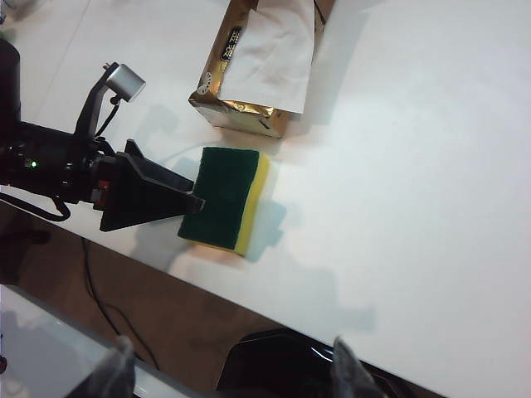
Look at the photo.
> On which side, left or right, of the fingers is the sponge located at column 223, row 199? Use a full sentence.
The sponge located at column 223, row 199 is positioned to the gripper's left.
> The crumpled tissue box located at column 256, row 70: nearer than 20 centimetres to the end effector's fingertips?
nope
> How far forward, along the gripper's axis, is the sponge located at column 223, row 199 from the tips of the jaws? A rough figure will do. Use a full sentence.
Looking down the gripper's axis, the fingertips are behind the sponge located at column 223, row 199 by 26 centimetres.
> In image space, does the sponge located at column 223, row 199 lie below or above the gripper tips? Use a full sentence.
The sponge located at column 223, row 199 appears above the gripper tips in the shot.
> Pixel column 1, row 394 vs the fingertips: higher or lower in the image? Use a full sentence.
Pixel column 1, row 394 is lower in the image.
